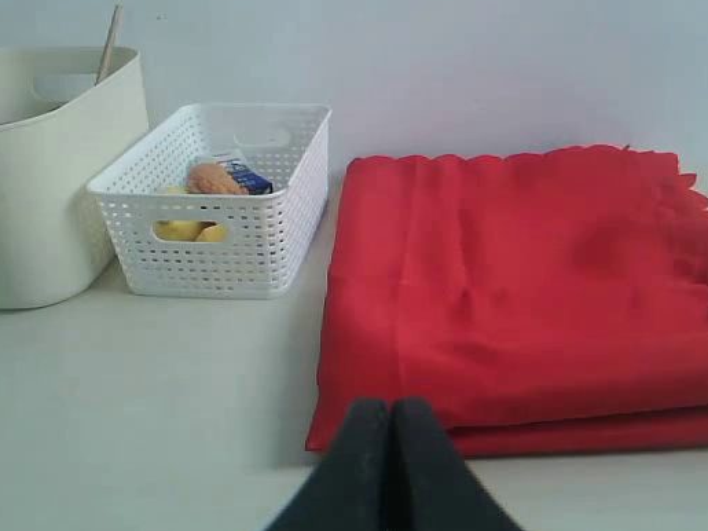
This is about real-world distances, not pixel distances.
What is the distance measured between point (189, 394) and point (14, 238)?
0.578 feet

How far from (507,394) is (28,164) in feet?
1.132

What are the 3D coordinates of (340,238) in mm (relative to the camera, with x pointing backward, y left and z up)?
(-549, 11, 22)

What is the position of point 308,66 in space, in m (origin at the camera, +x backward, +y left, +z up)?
(-0.663, 0.044, 0.194)

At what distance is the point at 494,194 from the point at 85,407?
0.389 m

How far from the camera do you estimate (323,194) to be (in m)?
0.638

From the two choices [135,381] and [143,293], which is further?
[143,293]

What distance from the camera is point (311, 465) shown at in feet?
1.209

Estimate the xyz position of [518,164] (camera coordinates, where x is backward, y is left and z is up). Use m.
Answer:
(-0.670, -0.165, 0.101)

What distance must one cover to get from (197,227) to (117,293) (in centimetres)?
8.6

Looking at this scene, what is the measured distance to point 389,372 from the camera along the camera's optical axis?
38.1 cm

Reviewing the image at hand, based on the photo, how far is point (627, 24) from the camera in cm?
62.2

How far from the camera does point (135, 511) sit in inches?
13.73

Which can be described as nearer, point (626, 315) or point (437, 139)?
point (626, 315)

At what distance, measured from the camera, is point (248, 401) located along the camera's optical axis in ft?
1.366

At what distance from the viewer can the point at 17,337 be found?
487 millimetres

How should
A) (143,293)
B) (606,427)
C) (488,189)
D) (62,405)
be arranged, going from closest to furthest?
(606,427) < (62,405) < (143,293) < (488,189)

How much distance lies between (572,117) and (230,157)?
0.342m

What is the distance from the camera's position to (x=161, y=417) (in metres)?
0.408

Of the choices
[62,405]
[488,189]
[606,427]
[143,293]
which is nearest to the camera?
[606,427]

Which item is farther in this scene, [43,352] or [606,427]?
[43,352]

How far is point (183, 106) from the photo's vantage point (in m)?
0.651

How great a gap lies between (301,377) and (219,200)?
0.448 ft
